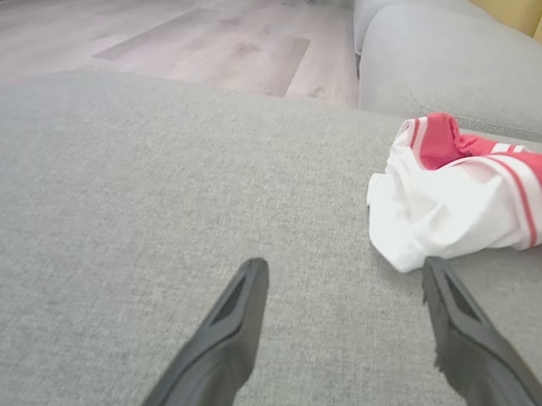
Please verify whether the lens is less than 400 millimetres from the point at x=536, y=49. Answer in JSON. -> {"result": false}
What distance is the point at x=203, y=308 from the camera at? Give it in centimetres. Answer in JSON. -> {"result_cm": 18.1}
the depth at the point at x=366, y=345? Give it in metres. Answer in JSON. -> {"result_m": 0.166}
